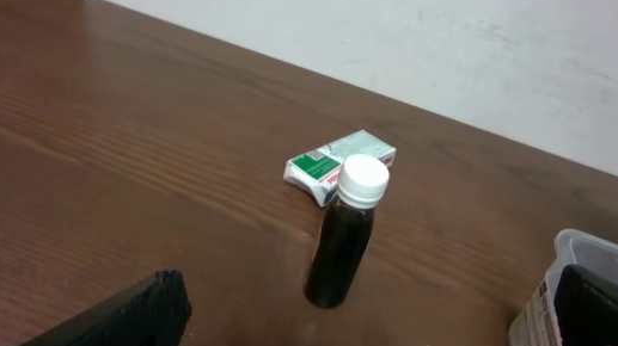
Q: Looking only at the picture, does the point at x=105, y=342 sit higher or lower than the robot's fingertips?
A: lower
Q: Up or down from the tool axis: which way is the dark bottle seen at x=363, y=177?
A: down
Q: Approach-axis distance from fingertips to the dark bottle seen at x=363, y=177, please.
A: 129 mm
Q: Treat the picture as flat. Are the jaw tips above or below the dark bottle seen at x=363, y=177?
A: below
